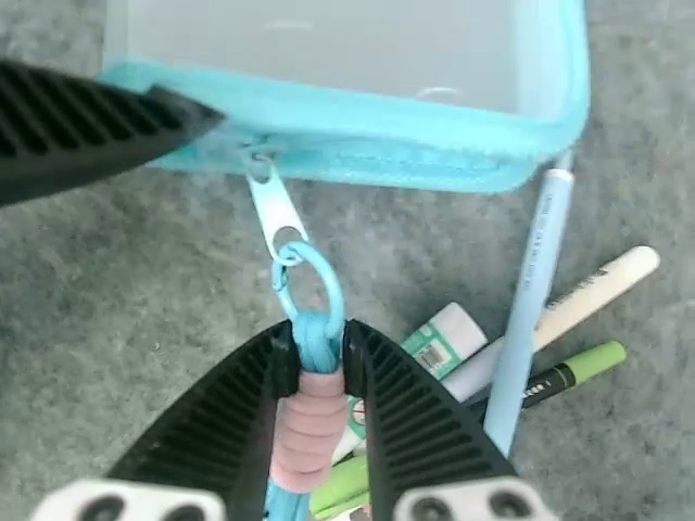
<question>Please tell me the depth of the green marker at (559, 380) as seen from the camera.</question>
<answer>20.0 centimetres</answer>
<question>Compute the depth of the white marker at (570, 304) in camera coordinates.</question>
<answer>19.6 centimetres</answer>
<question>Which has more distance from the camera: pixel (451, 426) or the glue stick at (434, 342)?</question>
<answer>The glue stick at (434, 342)</answer>
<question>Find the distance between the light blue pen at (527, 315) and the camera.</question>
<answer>18.9 centimetres</answer>
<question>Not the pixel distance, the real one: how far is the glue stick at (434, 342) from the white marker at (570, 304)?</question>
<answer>5.8 centimetres</answer>
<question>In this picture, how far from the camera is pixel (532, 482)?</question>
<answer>20.9 centimetres</answer>
